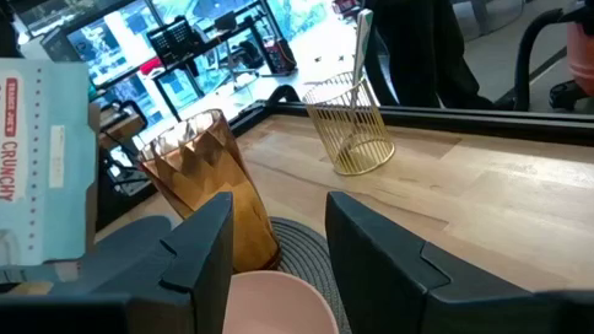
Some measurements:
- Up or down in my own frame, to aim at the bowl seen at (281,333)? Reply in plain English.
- For the jaws to point directly at the bowl, the camera frame direction is down.
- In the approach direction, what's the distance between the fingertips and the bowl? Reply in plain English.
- The axial distance from the jaws to the bowl is 14 cm.
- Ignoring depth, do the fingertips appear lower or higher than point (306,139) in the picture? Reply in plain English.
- In the picture, the fingertips appear lower than point (306,139).
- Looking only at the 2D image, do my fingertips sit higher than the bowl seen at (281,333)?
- Yes.
